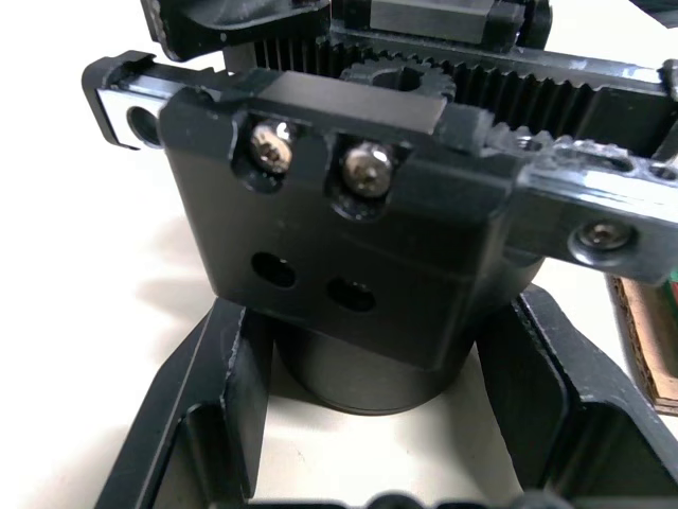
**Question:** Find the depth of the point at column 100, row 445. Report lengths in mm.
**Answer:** 81mm

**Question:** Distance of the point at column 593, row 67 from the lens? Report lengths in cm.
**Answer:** 6.1cm

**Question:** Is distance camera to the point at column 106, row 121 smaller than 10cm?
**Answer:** Yes

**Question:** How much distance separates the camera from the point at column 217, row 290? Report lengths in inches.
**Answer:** 2.3in

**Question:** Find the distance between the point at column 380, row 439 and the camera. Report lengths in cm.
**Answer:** 8.4cm

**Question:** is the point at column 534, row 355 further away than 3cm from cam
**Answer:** Yes

